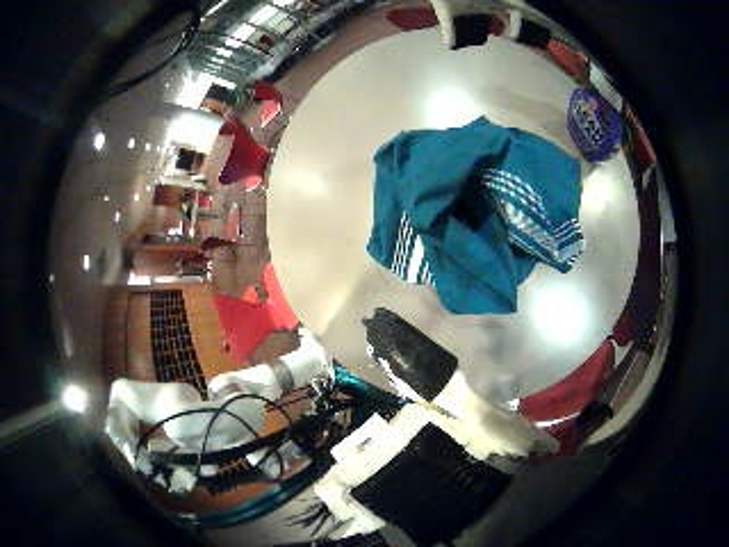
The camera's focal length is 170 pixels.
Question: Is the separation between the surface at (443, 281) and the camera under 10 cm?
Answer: nope

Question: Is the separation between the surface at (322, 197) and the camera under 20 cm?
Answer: nope

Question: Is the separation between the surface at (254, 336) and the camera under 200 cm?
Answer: yep

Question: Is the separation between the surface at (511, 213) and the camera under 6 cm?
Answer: nope

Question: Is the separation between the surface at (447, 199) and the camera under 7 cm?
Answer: nope

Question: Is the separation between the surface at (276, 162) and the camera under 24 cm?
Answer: nope

